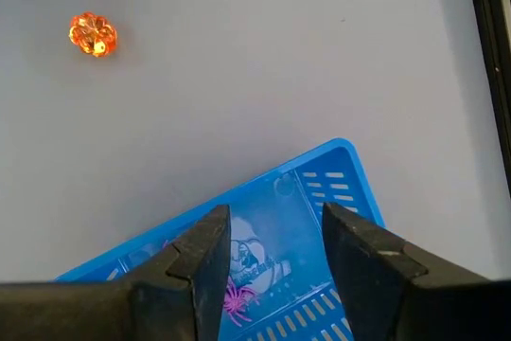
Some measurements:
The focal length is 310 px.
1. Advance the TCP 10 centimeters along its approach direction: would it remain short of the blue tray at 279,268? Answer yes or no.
No
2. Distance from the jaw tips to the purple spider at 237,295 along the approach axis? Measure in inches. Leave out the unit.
2.4
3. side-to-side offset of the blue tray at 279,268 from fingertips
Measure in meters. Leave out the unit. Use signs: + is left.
-0.012
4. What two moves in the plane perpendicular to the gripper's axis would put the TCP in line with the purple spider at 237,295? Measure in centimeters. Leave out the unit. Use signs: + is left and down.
(1.5, 9.0)
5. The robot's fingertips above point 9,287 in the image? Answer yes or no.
Yes
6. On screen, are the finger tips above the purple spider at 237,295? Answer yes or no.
Yes
